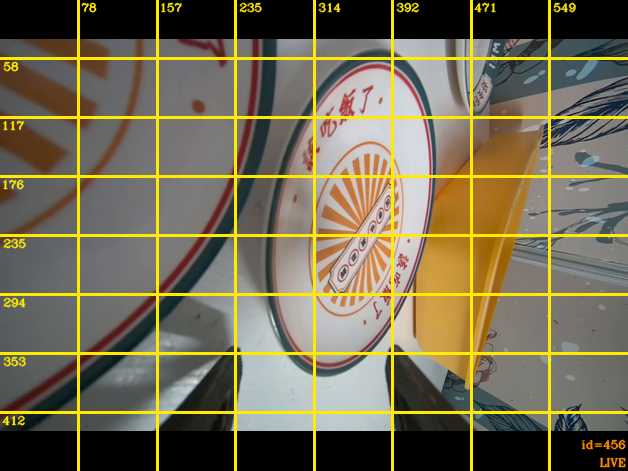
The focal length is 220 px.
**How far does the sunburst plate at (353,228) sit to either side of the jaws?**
right: 2.8 centimeters

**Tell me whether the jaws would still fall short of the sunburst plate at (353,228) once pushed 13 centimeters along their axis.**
no

